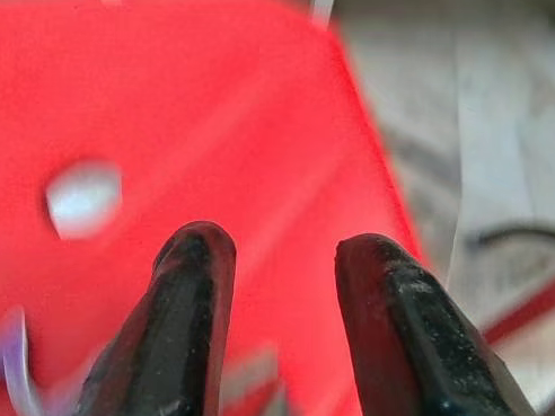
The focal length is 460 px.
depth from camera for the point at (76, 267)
Approximately 16.2cm.
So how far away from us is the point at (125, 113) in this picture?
Approximately 20.4cm.
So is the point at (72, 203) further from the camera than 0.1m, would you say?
Yes.
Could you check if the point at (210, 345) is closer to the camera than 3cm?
No.
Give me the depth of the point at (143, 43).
Approximately 22.7cm.
